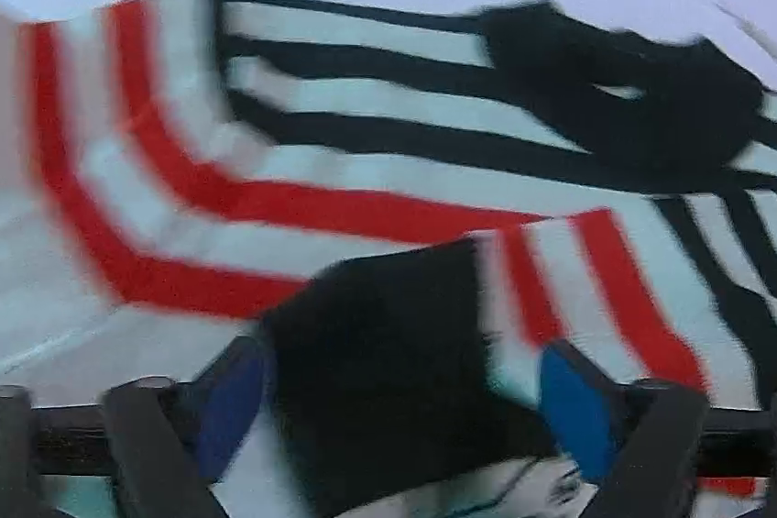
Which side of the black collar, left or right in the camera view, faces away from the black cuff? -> right
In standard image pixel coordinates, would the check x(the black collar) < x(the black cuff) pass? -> no
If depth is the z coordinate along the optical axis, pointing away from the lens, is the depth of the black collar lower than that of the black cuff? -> no
